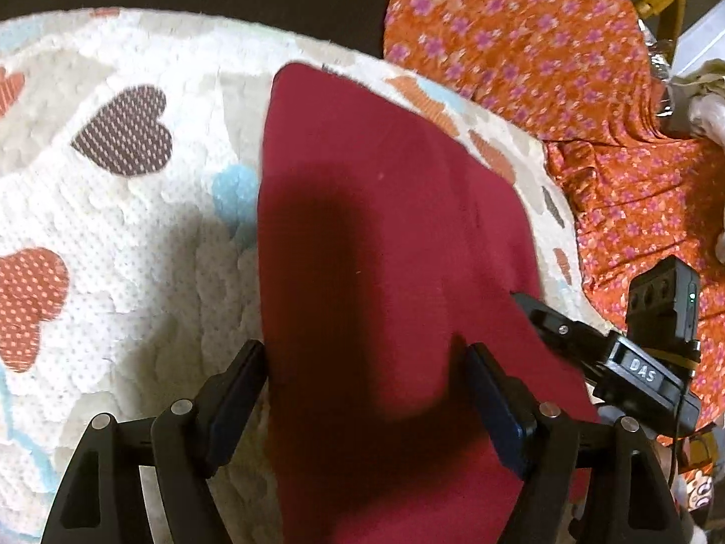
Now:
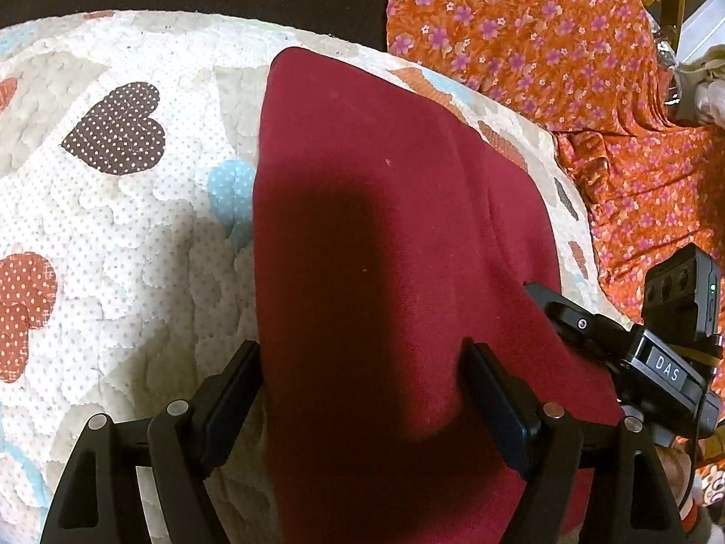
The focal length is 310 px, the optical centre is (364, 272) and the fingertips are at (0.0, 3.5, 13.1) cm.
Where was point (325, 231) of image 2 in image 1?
[321, 238]
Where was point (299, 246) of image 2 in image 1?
[298, 251]
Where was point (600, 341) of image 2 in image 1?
[580, 345]
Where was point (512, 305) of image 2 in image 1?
[498, 310]
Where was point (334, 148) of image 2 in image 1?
[330, 161]
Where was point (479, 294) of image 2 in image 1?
[467, 299]
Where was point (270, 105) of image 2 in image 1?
[273, 118]
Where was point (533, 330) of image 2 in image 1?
[518, 334]
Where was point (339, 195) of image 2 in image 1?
[336, 206]
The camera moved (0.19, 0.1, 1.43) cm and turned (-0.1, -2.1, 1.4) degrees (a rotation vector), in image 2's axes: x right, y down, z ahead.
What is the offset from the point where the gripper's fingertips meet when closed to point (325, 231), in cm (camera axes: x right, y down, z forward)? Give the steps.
Match in image 1: (321, 238)
Lens distortion: small
Corrected for the turn = (321, 238) rotated by (0.1, 2.1, -1.4) degrees = (332, 239)
Shift in y = 239 - 231 = 8 px, too small to triangulate
Depth by eye ≈ 11.6 cm
Right of the camera = (x - centre x) · depth / focal length = (325 - 364) · 11.6 / 310 = -1.5 cm
Down from the camera = (y - centre y) · depth / focal length = (231 - 272) · 11.6 / 310 = -1.5 cm
From the fingertips = (right, down, depth) - fingertips = (-1.5, -1.5, 11.6) - (0.0, 3.5, 13.1) = (-1.5, -5.0, -1.5) cm
If I closed now, would that point be between the fingertips? no
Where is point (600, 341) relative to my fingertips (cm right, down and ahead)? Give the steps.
Match in image 1: (580, 345)
Lens distortion: too large to triangulate
Depth by eye ≈ 11.7 cm
Right of the camera ≈ 11.6 cm
Down from the camera ≈ 3.4 cm
From the fingertips = (right, down, depth) - fingertips = (11.6, 3.4, 11.7) - (0.0, 3.5, 13.1) = (11.6, -0.1, -1.4) cm
If I closed now, would that point be between the fingertips? no
